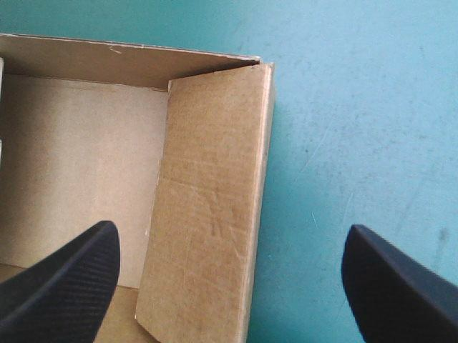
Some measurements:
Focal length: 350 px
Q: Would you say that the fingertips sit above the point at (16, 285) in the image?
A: Yes
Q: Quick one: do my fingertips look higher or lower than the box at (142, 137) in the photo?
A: Lower
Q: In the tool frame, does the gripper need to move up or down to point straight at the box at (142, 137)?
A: Down
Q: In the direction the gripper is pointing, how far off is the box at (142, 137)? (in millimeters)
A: Roughly 193 mm
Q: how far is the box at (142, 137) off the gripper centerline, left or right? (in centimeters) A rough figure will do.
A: 8 cm to the left
